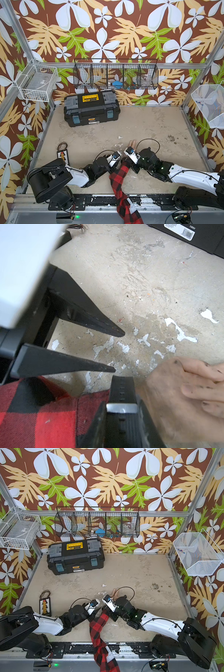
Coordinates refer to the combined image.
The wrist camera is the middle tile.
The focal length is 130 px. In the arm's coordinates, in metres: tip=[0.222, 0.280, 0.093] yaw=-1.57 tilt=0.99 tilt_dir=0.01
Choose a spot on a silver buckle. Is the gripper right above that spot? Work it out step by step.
Silver buckle: pixel (121, 407)
Spot straight below the gripper: (120, 407)
Offset right in the image: about 0.000 m
Offset up in the image: about -0.001 m
Image right, in the arm's axes = (cos(yaw), sin(yaw)) = (cos(-1.57), sin(-1.57)) = (0.001, -1.000)
Image up, in the arm's axes = (-sin(yaw), cos(yaw)) = (1.000, 0.001)
Move = offset right * image right + offset up * image up = 0.000 * (0.001, -1.000) + (-0.001) * (1.000, 0.001) = (-0.001, 0.000) m
New position = tip + move = (0.222, 0.280) + (-0.001, 0.000) = (0.221, 0.280) m
Distance to move = sqrt((-0.001)^2 + 0.000^2) = 0.001 m
Lined up (within 0.02 m)? 0.001 < 0.02, so yes
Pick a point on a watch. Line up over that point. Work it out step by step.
Watch: pixel (122, 392)
Spot straight below the gripper: (120, 407)
Offset right in the image: about 0.001 m
Offset up in the image: about 0.009 m
Image right, in the arm's axes = (cos(yaw), sin(yaw)) = (cos(-1.57), sin(-1.57)) = (0.001, -1.000)
Image up, in the arm's axes = (-sin(yaw), cos(yaw)) = (1.000, 0.001)
Move = offset right * image right + offset up * image up = 0.001 * (0.001, -1.000) + 0.009 * (1.000, 0.001) = (0.009, -0.001) m
New position = tip + move = (0.222, 0.280) + (0.009, -0.001) = (0.231, 0.279) m
Distance to move = sqrt(0.009^2 + (-0.001)^2) = 0.009 m
Lined up before moving (within 0.02 m)? 0.009 < 0.02, so yes
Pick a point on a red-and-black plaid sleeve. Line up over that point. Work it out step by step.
Red-and-black plaid sleeve: pixel (20, 417)
Spot straight below the gripper: (120, 407)
Offset right in the image: about -0.085 m
Offset up in the image: about -0.008 m
Image right, in the arm's axes = (cos(yaw), sin(yaw)) = (cos(-1.57), sin(-1.57)) = (0.001, -1.000)
Image up, in the arm's axes = (-sin(yaw), cos(yaw)) = (1.000, 0.001)
Move = offset right * image right + offset up * image up = -0.085 * (0.001, -1.000) + (-0.008) * (1.000, 0.001) = (-0.008, 0.085) m
New position = tip + move = (0.222, 0.280) + (-0.008, 0.085) = (0.214, 0.365) m
Distance to move = sqrt((-0.008)^2 + 0.085^2) = 0.085 m
Lined up before moving (within 0.02 m)? 0.085 >= 0.02, so no
